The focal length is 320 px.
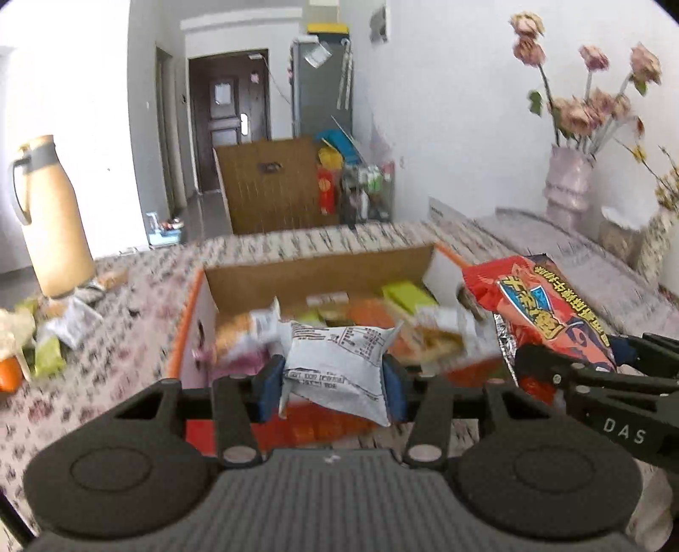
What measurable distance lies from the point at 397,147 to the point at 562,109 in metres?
1.578

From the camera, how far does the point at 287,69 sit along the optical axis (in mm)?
3762

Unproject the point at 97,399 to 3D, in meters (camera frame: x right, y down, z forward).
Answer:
(-0.260, 0.127, 0.261)

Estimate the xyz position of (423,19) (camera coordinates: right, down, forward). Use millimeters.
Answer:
(484, -1423, 1212)

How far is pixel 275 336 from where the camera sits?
0.269 metres

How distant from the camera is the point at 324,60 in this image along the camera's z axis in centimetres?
243.4

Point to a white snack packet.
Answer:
[340,367]

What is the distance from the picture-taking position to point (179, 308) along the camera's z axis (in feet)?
1.387

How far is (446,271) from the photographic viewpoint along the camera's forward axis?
16.15 inches

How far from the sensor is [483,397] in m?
0.087

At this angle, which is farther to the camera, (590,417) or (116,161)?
(116,161)

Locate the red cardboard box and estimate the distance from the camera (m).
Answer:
(189, 323), 0.285 m

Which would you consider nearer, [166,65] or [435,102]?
[435,102]

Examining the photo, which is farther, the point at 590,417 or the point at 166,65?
the point at 166,65

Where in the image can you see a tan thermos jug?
(51, 221)

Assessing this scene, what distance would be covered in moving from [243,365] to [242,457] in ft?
0.749

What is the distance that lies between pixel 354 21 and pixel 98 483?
3.286 m

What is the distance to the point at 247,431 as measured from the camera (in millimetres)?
69

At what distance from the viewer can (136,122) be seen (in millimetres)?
2117

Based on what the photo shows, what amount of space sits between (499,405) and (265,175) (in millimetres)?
1164
